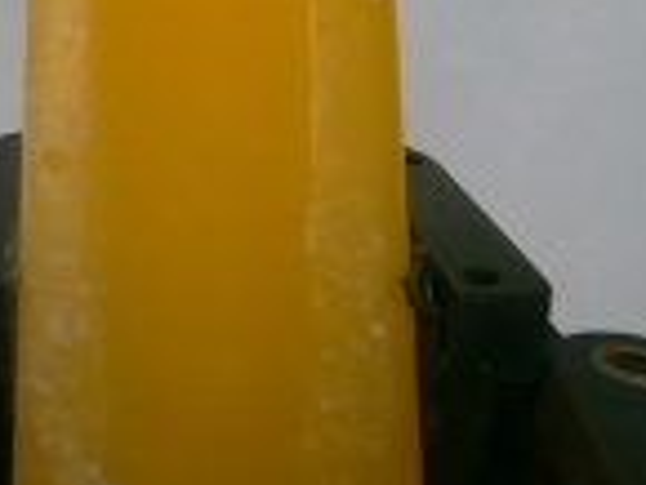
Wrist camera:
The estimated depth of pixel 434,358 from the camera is 0.084 m.
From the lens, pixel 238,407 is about 0.078 m away.
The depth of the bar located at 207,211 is 0.081 m.
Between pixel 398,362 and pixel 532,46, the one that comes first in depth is pixel 398,362.
